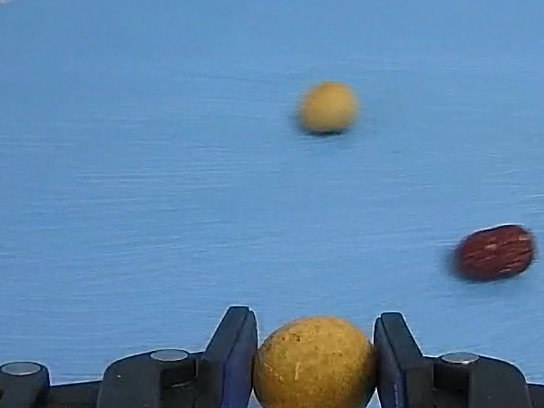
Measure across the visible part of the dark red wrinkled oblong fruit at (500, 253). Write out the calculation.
Physical size ≈ 3.4 cm
Opposite edges: (451, 263), (536, 246)
Size in pixels = √((536 − 451)² + (263 − 246)²) = 87 px
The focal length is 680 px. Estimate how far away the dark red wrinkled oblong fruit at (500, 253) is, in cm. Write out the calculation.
Distance = focal length × physical size / size in pixels = 680 × 3.4 / 87 = 26.6 cm
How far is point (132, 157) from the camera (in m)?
0.311
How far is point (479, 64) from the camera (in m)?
0.366
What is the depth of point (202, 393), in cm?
9.8
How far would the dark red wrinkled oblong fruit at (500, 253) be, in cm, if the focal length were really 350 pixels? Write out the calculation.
Distance = focal length × physical size / size in pixels = 350 × 3.4 / 87 = 13.7 cm
